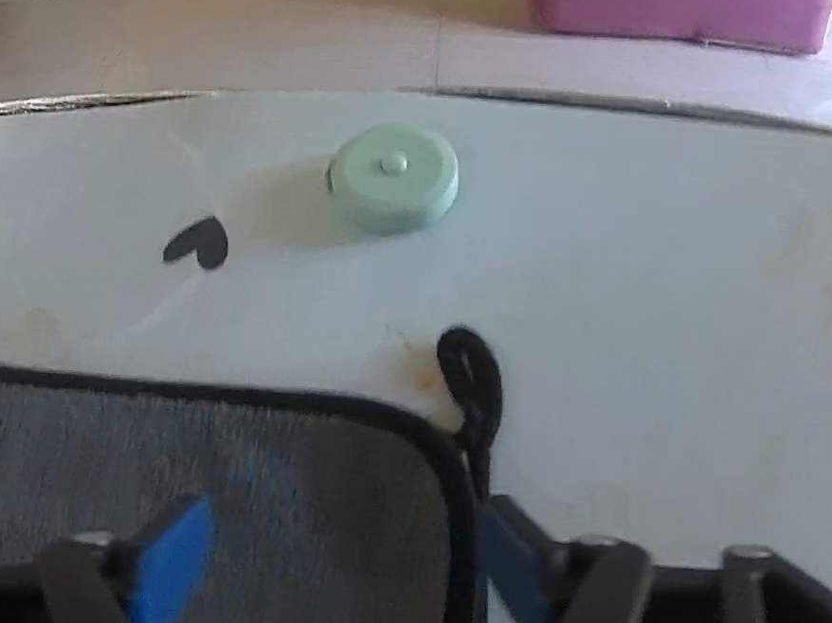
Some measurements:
Find the true width of the round pale green lid located at 394,179. Use m. 0.050
How far back from the lens is the round pale green lid located at 394,179? Use m. 0.267
